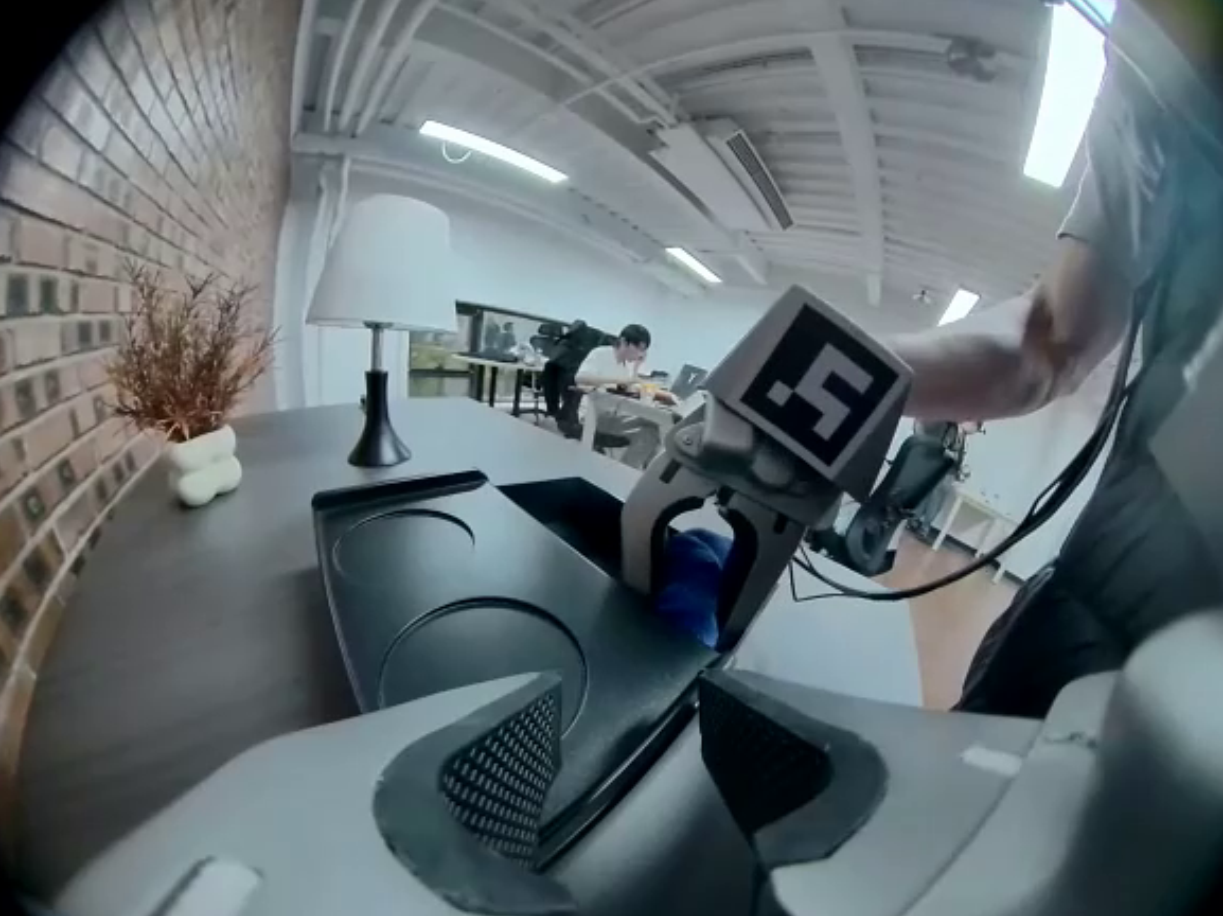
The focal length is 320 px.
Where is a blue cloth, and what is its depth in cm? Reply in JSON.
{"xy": [694, 556], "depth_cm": 19.0}
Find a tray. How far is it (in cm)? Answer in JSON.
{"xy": [450, 588], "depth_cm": 14.8}
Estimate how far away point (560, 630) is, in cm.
14.2
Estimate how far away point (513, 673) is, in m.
0.116
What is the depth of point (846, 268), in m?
3.006
